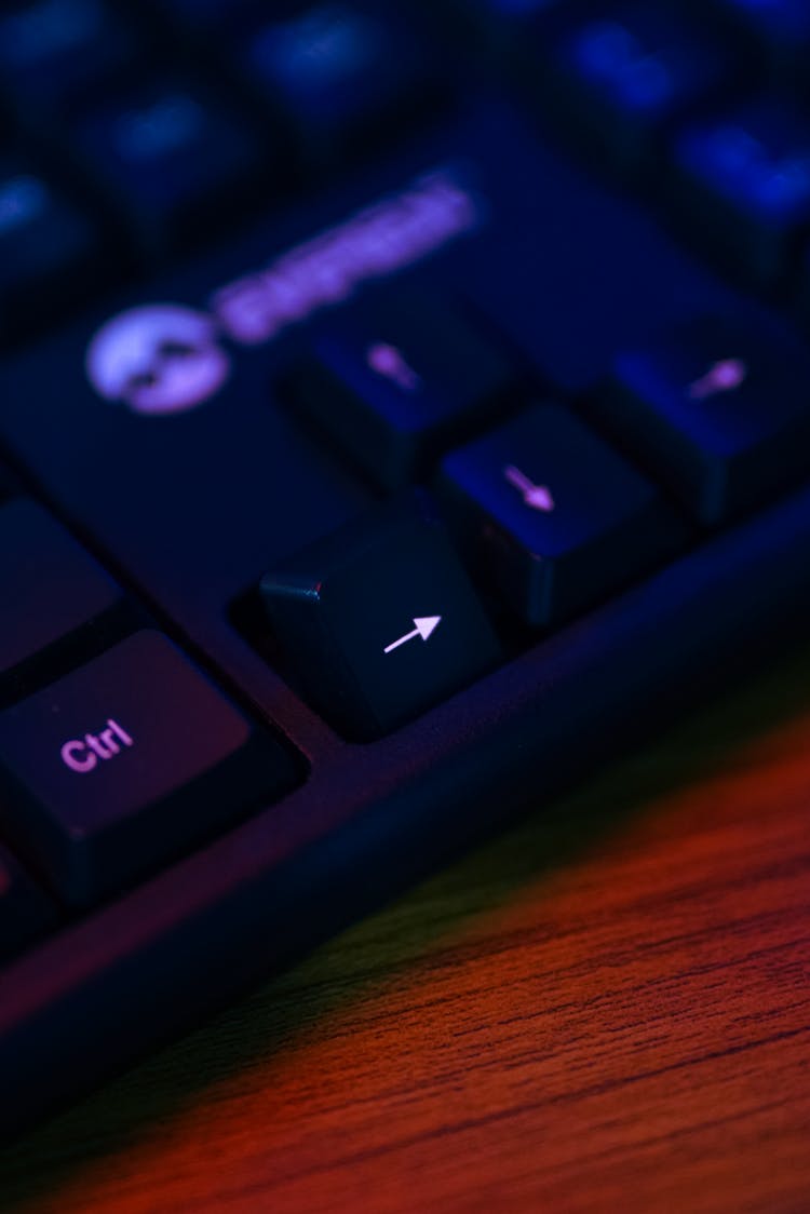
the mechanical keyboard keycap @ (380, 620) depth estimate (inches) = 7.5
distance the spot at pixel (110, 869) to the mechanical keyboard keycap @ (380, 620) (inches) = 1.2
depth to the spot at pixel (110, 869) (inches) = 7.1
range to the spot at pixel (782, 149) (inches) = 8.9
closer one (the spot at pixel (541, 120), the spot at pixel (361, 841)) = spot at pixel (361, 841)
